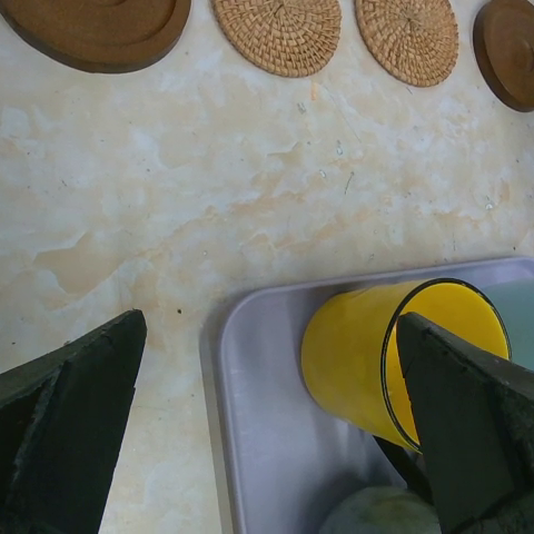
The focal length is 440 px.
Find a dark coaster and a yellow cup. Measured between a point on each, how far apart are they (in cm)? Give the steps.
Dark coaster: at (92, 36), depth ~ 23.3 cm
Yellow cup: at (349, 353), depth ~ 22.0 cm
Difference across the image ~ 21.7 cm
Depth difference = 23.3 - 22.0 = 1.3 cm
Distance = sqrt(difference across the image**2 + depth difference**2) = sqrt(21.7**2 + 1.3**2) = 21.7 cm
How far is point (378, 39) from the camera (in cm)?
32.9
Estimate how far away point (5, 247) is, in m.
0.212
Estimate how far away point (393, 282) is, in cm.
31.1
